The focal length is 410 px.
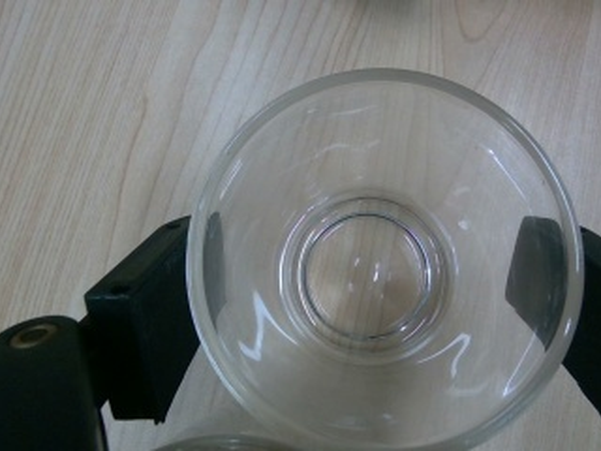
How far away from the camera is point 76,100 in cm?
18.5

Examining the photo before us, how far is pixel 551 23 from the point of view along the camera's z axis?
16.4 cm

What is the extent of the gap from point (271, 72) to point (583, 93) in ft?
0.425

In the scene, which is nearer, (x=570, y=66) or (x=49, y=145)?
(x=570, y=66)

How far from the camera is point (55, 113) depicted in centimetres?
18.5

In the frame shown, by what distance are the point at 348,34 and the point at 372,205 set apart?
0.256 feet

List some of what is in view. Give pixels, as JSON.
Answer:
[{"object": "clear drinking glass", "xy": [382, 264]}]

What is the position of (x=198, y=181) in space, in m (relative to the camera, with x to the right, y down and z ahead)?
(-0.042, -0.018, 0.171)

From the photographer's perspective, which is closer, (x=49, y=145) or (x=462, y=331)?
(x=462, y=331)

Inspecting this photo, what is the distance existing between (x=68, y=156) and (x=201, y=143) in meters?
0.058

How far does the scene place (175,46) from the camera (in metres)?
0.184

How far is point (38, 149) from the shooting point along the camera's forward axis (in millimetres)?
183

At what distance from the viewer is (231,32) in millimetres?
181

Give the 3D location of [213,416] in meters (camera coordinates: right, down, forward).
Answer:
(-0.030, 0.067, 0.145)

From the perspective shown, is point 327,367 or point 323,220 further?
point 323,220

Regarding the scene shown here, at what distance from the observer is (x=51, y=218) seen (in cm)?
17.7

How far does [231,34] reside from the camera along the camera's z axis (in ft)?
0.595
